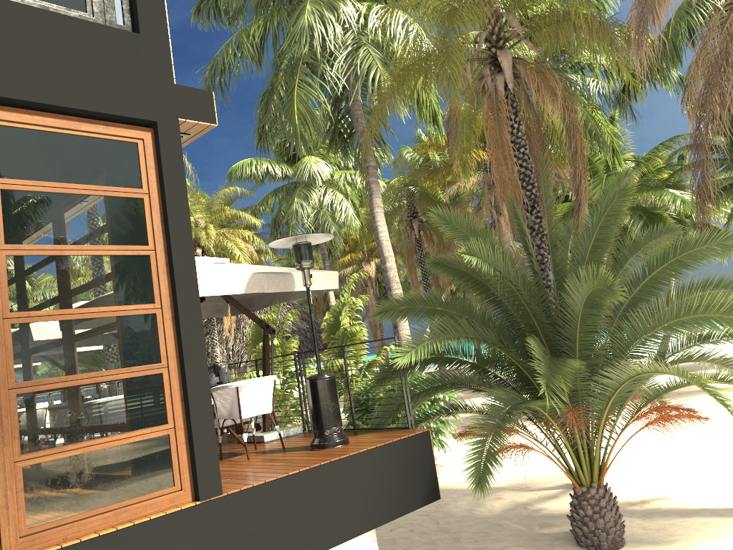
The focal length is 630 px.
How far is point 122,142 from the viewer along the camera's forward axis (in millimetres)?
4889

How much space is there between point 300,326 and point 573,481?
18.8 m

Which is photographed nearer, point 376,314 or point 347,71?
point 376,314

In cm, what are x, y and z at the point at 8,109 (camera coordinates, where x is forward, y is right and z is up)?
(432, -244, 104)

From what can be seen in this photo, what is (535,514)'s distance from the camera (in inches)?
359

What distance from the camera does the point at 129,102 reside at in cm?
490

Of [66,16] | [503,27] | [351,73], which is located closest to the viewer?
[66,16]

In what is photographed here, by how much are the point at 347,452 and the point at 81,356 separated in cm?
259

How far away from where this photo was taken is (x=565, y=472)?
7738mm

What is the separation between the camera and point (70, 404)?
425cm

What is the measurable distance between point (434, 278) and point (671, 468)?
591 inches

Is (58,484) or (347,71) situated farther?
(347,71)

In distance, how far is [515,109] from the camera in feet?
34.9

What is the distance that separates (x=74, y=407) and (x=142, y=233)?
1361 mm

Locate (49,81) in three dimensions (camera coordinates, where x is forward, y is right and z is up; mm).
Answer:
(4488, -2245, 1284)

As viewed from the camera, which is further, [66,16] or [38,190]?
[66,16]

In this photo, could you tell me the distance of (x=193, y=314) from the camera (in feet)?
16.1

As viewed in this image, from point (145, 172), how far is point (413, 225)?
64.1 feet

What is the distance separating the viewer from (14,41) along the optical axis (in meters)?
4.37

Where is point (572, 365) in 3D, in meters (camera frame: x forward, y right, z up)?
(6.21, 2.01, -1.01)

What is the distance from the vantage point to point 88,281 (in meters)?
4.50

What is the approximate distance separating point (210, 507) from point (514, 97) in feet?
27.7

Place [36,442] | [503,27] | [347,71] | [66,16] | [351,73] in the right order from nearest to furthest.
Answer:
[36,442] < [66,16] < [503,27] < [351,73] < [347,71]
